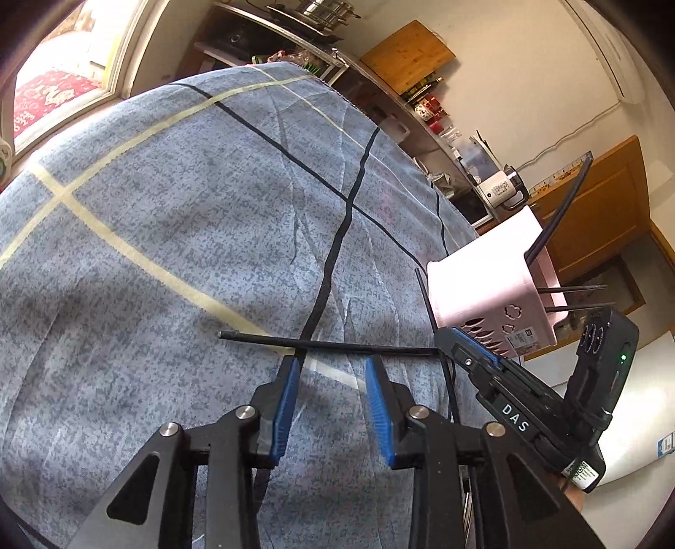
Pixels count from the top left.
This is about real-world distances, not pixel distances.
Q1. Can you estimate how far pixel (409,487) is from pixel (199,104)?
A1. 0.342 m.

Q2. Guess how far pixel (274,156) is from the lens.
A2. 0.186 m.

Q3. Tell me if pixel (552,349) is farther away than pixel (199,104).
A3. Yes.

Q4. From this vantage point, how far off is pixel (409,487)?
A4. 0.142 m.

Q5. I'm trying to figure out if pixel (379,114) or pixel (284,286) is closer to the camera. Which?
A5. Pixel (284,286).

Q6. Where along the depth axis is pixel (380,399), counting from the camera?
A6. 0.086 m.

